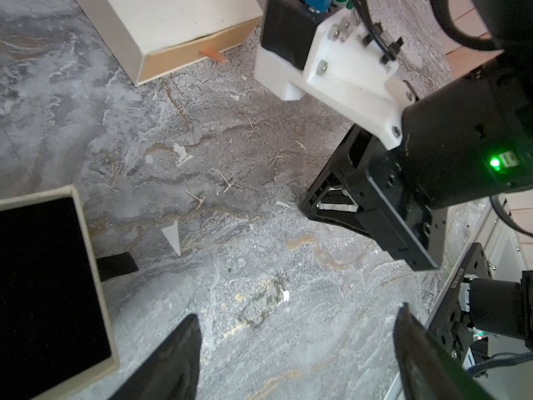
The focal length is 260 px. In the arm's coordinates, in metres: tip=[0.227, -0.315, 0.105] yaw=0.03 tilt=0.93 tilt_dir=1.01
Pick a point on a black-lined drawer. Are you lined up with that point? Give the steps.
Black-lined drawer: pixel (24, 299)
Where the gripper would land if it went straight down: (212, 290)
Offset right in the image: about -0.083 m
Offset up in the image: about 0.006 m, ignoring height (the point only appears below the landing spot because of the viewpoint)
Image right, in the arm's axes = (cos(yaw), sin(yaw)) = (cos(0.03), sin(0.03)) = (1.000, 0.030)
Image up, in the arm's axes = (-sin(yaw), cos(yaw)) = (-0.030, 1.000)
Move = offset right * image right + offset up * image up = -0.083 * (1.000, 0.030) + 0.006 * (-0.030, 1.000) = (-0.083, 0.004) m
Target = tip + move = (0.227, -0.315) + (-0.083, 0.004) = (0.144, -0.311) m
Distance to move = sqrt((-0.083)^2 + 0.004^2) = 0.083 m
Lined up (within 0.02 m)? 0.083 >= 0.02, so no
